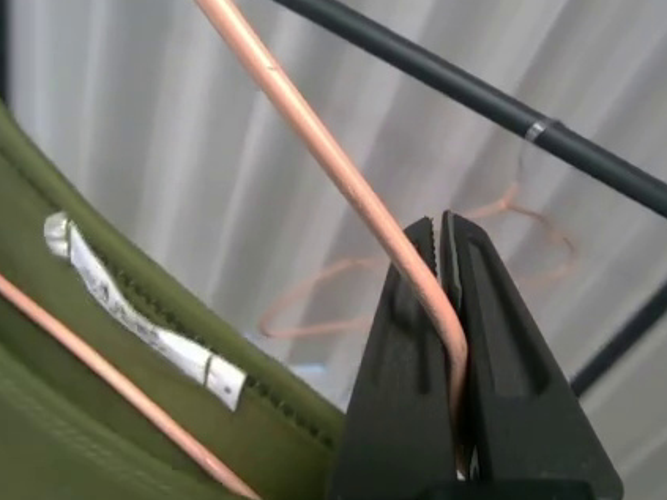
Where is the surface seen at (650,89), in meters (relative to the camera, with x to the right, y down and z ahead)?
(0.619, -0.316, 0.918)

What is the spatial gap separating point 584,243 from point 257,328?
917 mm

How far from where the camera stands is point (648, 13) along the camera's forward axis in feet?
2.828

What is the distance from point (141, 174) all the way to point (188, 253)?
239 millimetres

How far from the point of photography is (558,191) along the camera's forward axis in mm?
1046

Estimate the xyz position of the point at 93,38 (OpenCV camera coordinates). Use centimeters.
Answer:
(-52.0, -46.3, 116.9)

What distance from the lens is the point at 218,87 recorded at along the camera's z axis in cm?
117.3

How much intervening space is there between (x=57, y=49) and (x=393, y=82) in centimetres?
77.6

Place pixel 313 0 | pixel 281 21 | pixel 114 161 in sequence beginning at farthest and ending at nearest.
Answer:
pixel 114 161, pixel 281 21, pixel 313 0

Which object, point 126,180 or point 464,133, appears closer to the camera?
point 464,133

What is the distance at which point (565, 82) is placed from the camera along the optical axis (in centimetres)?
96.2

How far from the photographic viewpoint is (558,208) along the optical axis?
41.79 inches

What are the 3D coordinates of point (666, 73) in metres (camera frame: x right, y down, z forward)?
(0.638, -0.341, 0.897)

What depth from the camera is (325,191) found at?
1216 mm

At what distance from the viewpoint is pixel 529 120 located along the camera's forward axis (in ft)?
1.406

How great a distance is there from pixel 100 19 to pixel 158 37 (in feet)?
0.382

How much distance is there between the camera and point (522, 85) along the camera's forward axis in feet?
3.231

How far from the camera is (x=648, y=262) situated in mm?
1054

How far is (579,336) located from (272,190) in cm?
83.8

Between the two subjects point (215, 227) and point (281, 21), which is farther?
point (215, 227)

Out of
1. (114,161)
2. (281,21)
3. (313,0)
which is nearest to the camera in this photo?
(313,0)

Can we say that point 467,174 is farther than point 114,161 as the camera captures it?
No

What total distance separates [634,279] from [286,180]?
0.846 metres
